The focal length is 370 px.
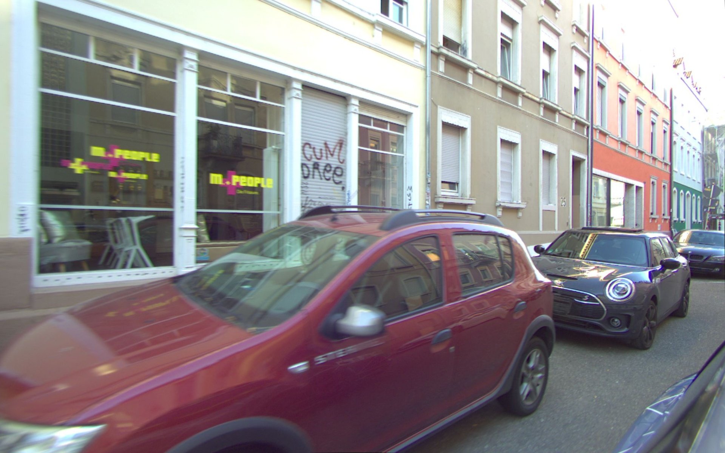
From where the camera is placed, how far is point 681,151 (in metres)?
25.0

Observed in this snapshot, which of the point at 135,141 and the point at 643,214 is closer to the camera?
the point at 135,141

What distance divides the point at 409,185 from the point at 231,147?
5.22m

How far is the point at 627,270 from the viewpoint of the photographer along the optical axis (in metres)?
4.80

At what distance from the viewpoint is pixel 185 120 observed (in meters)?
5.08

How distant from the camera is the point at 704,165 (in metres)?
31.0

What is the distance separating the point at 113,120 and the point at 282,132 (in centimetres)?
496

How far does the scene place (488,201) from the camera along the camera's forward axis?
9758 millimetres

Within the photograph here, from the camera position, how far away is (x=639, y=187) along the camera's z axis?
19682mm

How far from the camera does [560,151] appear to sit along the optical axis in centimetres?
1253

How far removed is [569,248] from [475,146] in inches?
138

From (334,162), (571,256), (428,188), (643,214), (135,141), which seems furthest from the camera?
(643,214)

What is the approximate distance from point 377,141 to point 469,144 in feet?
7.48

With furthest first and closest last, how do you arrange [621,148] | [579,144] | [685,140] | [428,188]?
[685,140]
[621,148]
[579,144]
[428,188]

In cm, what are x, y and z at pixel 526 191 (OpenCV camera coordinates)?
(502, -88, 1110)

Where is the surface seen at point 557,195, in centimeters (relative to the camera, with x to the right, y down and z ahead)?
(665, -86, 1247)

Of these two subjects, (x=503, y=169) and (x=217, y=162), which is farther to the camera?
(x=217, y=162)

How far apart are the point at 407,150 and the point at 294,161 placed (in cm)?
291

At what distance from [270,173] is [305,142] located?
2.55ft

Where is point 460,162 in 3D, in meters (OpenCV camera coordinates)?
(2.53, -1.42, 9.25)

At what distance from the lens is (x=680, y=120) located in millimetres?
24774

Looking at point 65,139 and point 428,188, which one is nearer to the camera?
point 428,188

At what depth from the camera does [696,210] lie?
1114 inches
